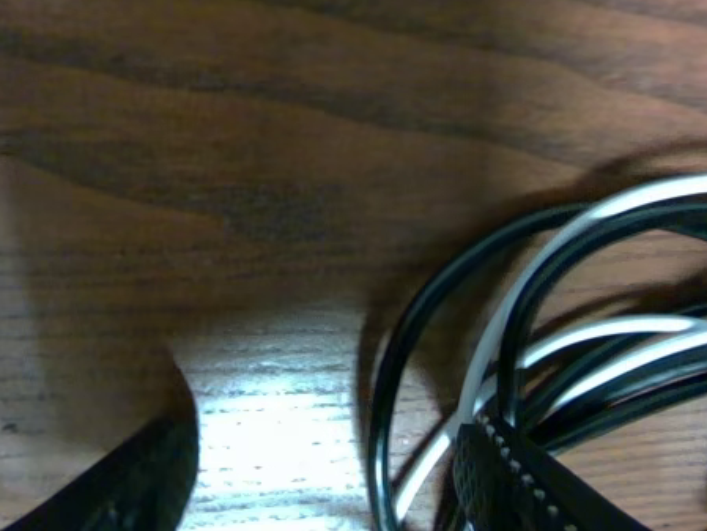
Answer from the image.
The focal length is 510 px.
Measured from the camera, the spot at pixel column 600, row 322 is 10.6 cm away.
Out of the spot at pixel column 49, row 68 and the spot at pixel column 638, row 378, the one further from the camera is the spot at pixel column 638, row 378.
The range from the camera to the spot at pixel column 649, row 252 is 10.7 cm.
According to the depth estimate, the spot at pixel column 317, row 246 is 9.0 cm from the camera.
